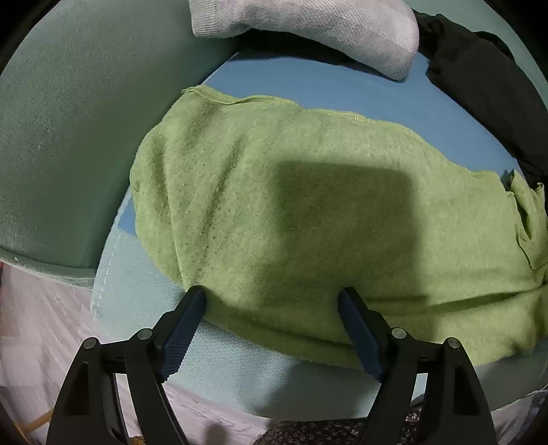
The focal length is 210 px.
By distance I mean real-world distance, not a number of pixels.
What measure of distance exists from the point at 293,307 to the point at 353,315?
0.036 m

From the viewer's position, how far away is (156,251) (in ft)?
0.423

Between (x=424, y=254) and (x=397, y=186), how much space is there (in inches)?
1.83

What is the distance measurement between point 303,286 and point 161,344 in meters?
0.079

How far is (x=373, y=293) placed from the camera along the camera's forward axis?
0.110m

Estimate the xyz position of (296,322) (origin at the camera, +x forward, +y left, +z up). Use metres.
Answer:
(0.112, -0.014, -0.051)

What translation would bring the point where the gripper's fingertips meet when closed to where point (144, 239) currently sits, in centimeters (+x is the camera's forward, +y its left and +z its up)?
(0.1, 9.1, 3.0)

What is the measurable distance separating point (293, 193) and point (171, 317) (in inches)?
3.67

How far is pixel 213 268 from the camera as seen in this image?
11.9cm

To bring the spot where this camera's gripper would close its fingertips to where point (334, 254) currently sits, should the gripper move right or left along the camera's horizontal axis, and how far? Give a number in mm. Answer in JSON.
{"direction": "right", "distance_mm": 35}

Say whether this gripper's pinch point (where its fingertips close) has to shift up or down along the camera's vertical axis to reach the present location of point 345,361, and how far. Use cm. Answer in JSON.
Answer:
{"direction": "down", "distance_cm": 4.5}

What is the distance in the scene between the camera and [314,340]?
113 mm

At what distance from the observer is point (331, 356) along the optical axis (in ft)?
0.360

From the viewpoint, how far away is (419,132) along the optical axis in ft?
0.545

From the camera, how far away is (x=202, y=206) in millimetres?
120

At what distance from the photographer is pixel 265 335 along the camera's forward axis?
11.7cm

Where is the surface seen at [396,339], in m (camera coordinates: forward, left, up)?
(0.066, -0.050, -0.043)

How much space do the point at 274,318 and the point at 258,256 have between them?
37 millimetres

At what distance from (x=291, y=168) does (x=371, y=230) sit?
0.059 meters

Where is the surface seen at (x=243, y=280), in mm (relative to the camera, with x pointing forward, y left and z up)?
(116, 16, -27)

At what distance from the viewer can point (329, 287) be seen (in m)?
0.115

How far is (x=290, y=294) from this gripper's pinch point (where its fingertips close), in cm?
1.8
